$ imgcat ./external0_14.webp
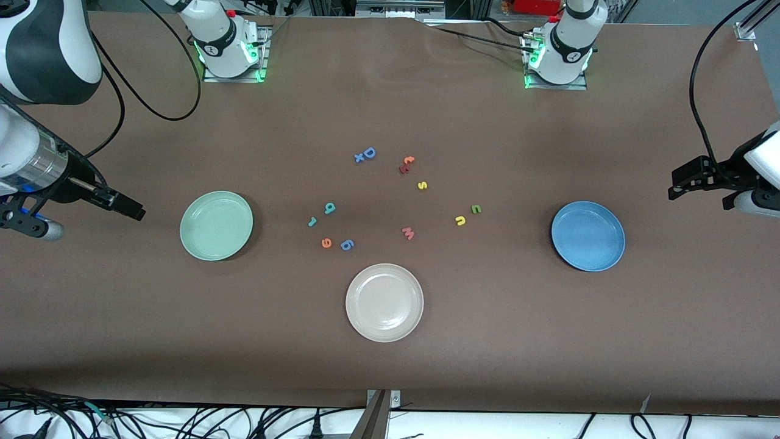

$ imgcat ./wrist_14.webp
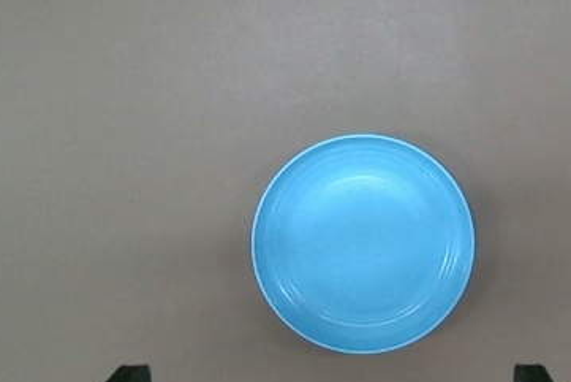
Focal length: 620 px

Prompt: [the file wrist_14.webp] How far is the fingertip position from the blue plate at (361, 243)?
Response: Something like 40.1 centimetres.

